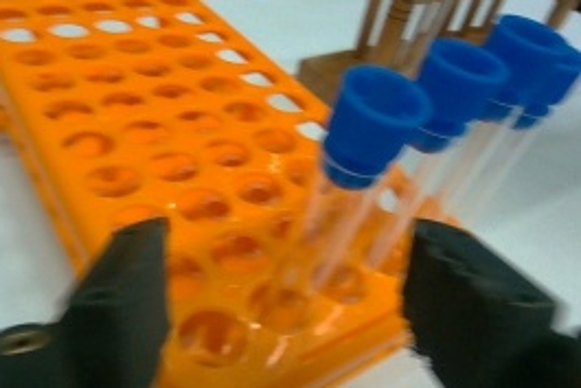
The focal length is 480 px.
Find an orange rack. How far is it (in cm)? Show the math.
Location: (156, 121)
Edge pixels: (63, 246), (324, 105)
Apparent size = sqrt((324 - 63)**2 + (246 - 105)**2) = 297 px
Real size ~ 12.7 cm
Depth = focal length * real size / apparent size = 480 * 12.7 / 297 = 20.5 cm
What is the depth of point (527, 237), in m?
0.250
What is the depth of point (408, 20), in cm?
26.3
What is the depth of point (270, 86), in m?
0.221
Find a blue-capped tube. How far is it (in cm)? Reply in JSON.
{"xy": [393, 121], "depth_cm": 7.9}
